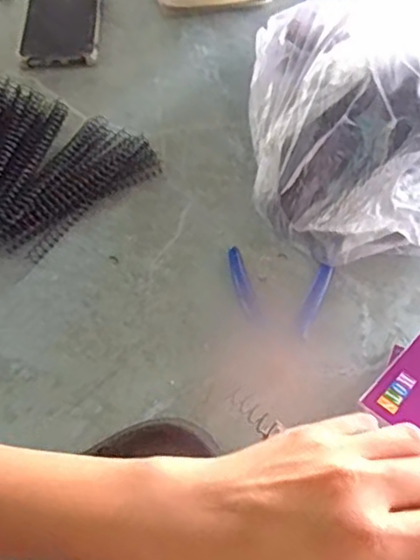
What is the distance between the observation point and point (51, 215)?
0.550 metres

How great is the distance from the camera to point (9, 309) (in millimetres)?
509

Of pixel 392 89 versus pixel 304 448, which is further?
pixel 392 89

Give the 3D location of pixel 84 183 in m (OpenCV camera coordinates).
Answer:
(-0.110, -0.085, 0.572)

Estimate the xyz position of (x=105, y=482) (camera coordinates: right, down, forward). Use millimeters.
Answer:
(-41, 80, 251)

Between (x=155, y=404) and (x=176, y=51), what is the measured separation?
16.66 inches

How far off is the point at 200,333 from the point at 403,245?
0.185 metres

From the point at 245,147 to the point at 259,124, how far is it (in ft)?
0.082

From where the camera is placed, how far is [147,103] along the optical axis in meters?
0.650

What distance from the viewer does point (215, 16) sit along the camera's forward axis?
2.419 feet

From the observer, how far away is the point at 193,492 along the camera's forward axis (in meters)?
0.239

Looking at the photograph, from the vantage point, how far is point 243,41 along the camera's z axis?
27.97 inches

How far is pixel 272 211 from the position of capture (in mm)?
528

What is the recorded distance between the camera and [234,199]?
22.05 inches

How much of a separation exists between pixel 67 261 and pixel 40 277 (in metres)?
0.025

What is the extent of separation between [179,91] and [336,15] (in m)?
0.172

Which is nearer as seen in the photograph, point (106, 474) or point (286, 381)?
point (106, 474)

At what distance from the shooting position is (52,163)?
0.581 meters

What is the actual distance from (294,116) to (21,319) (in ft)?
0.924

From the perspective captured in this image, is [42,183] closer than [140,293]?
No

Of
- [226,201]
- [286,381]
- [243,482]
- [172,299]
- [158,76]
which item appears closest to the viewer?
[243,482]

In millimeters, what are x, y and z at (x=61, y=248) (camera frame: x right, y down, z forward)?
(-123, -26, 540)

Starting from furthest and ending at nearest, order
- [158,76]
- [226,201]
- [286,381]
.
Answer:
[158,76]
[226,201]
[286,381]
